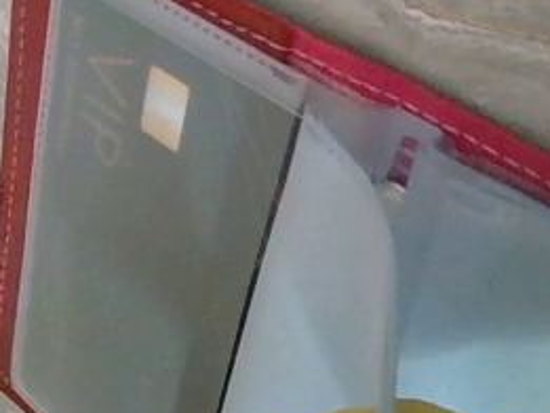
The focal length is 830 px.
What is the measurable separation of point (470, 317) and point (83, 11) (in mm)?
81

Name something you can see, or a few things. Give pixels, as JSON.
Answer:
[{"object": "clear sleeve", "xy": [329, 281]}]

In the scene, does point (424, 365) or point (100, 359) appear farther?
point (100, 359)

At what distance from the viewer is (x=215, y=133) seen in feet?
0.404

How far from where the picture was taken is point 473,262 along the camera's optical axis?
99 mm

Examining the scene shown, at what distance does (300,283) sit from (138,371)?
0.159 ft

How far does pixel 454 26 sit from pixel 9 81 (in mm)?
96

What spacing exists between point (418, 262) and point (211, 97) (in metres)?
0.040

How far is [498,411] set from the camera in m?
0.103

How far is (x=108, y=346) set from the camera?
15.7 cm

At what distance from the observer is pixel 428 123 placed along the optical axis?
0.100m

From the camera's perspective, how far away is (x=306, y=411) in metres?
0.120

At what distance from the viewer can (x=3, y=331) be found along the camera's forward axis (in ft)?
0.612

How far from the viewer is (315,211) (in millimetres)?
112

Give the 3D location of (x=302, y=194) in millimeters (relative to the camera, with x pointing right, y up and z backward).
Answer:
(4, 2, -113)

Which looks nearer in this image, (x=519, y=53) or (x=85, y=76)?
(x=519, y=53)

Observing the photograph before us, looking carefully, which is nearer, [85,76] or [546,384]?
[546,384]

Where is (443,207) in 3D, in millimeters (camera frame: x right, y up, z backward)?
(21, 0, -99)
